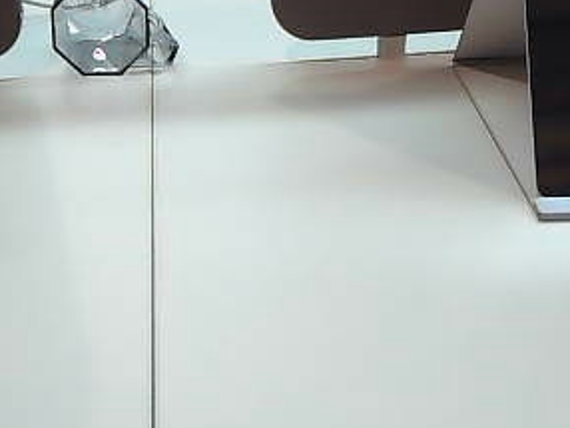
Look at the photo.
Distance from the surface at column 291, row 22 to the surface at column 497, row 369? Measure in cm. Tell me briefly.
Roughly 42cm.

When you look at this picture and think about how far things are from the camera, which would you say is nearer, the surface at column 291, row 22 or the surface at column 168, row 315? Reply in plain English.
The surface at column 168, row 315, by the look of it.

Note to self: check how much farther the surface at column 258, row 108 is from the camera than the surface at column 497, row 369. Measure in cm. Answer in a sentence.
The surface at column 258, row 108 is farther by 28cm.

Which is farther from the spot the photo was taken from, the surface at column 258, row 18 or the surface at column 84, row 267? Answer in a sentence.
The surface at column 258, row 18 is farther.

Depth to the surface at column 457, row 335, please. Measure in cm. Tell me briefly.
Looks like 41cm.

